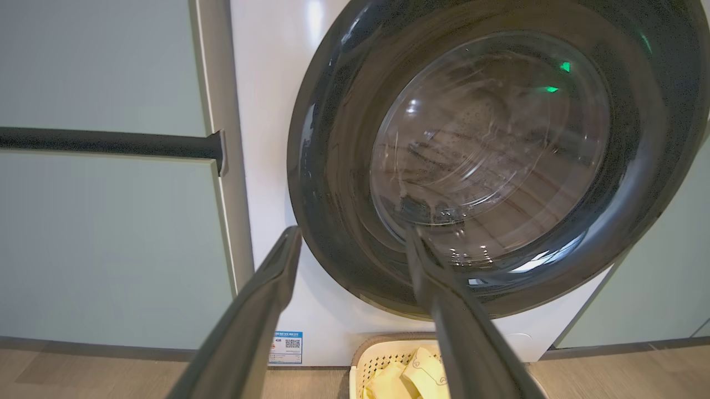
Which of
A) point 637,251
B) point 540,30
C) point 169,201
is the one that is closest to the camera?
point 540,30

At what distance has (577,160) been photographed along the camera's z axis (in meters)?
0.34

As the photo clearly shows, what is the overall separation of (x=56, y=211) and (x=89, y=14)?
0.25 metres

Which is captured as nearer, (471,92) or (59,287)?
(471,92)

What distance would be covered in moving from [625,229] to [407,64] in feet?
1.19

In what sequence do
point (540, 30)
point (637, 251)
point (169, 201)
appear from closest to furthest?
point (540, 30)
point (169, 201)
point (637, 251)

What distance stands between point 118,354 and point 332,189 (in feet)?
2.09

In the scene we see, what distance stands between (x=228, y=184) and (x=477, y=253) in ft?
1.17

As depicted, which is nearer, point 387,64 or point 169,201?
point 387,64

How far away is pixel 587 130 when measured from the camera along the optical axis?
12.53 inches

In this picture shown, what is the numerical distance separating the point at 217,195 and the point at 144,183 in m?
0.08

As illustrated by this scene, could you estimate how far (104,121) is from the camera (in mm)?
279

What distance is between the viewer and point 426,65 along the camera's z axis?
0.893 feet

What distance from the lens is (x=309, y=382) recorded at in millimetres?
544

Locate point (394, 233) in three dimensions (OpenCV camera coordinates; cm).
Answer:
(5.4, 5.3, 37.5)

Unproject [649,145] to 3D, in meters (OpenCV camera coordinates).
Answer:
(0.342, -0.058, 0.298)

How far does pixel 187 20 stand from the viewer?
0.24m

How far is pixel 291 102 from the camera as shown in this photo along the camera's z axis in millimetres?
279

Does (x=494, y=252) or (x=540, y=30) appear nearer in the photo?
(x=540, y=30)

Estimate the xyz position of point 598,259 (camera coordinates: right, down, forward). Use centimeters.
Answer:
(33.7, 9.0, 36.6)

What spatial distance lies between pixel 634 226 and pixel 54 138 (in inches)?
28.41

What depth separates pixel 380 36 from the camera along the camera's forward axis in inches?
9.26

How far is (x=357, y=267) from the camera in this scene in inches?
14.40
